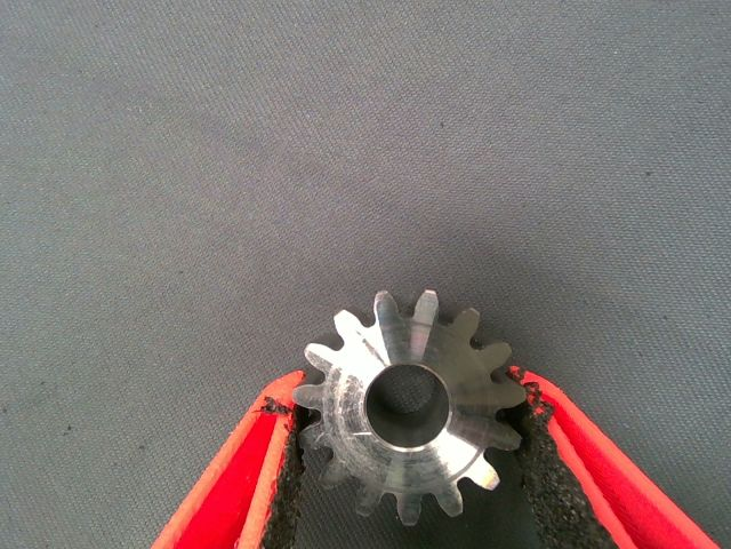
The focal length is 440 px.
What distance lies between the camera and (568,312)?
0.327 feet

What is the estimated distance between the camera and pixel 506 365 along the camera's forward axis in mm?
99

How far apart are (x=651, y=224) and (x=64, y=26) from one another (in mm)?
150

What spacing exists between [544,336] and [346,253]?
0.049 m

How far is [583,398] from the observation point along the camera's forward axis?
97 mm

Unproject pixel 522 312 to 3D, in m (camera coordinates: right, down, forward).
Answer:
(0.034, 0.010, 0.100)

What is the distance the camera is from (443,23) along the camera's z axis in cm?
10.5

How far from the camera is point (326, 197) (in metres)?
0.103

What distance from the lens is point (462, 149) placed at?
103 millimetres

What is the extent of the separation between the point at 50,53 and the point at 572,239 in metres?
0.134

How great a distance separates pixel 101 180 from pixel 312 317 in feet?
0.201

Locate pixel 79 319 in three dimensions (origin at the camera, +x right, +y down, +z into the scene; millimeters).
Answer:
(-69, 12, 103)

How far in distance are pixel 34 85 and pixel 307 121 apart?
6.9 cm

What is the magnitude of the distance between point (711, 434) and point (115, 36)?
16.8 centimetres

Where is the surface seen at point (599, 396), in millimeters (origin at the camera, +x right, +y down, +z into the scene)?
(51, 29, 97)

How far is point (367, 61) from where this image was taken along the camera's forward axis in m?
0.105

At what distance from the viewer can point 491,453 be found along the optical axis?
97mm

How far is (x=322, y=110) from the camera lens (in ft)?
0.343
